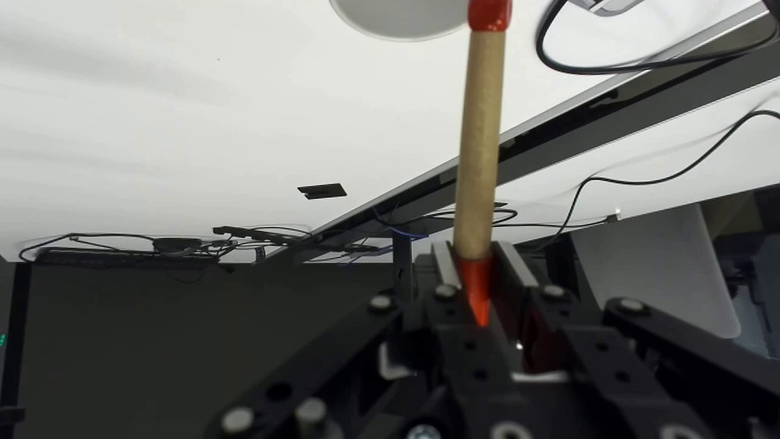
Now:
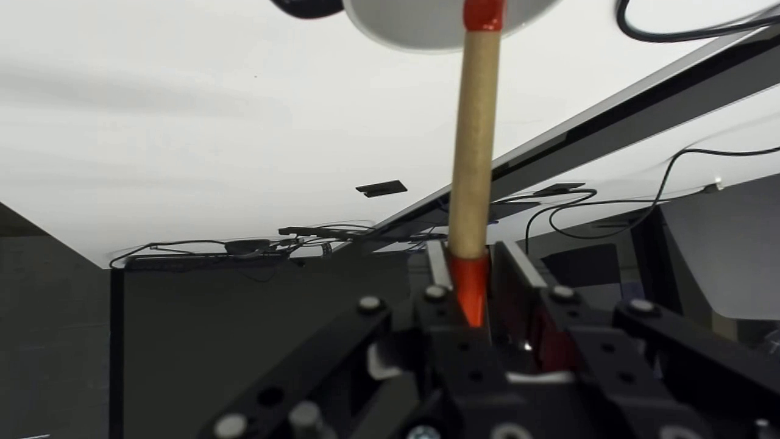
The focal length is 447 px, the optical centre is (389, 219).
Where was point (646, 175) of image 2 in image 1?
[557, 201]
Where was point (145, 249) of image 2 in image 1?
[63, 240]
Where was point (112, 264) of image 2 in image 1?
[22, 256]
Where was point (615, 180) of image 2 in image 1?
[532, 203]
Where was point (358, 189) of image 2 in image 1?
[300, 189]
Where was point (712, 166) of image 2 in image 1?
[613, 196]
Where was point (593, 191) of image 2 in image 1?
[514, 212]
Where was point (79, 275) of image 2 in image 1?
out of view
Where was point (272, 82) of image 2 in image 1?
[232, 67]
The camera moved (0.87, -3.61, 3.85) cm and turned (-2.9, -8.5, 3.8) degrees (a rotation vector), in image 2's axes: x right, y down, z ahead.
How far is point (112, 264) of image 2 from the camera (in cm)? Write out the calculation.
Match in image 1: (22, 256)
Lens distortion: small
Without the rotation = (22, 256) rotated by (2.9, 8.5, -3.8) degrees = (125, 250)
Shift in y = 250 - 264 = -14 px
Pixels from centre = 250 - 219 = 31 px
Depth = (focal length · move down - pixels from centre · move ahead) / shift = (447 · (-3.61) - 31 · 3.85) / (-14) = (-1613.67 - 119.35) / (-14) = -1733.02 / (-14) = 123.8 cm
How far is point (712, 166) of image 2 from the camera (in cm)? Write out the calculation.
Match in image 1: (613, 196)
Lens distortion: small
Without the rotation = (613, 196) rotated by (2.9, 8.5, -3.8) degrees = (702, 151)
Shift in y = 151 - 166 = -15 px
Pixels from centre = 151 - 219 = -68 px
Depth = (focal length · move down - pixels from centre · move ahead) / shift = (447 · (-3.61) - (-68) · 3.85) / (-15) = (-1613.67 - (-261.8)) / (-15) = -1351.87 / (-15) = 90.1 cm
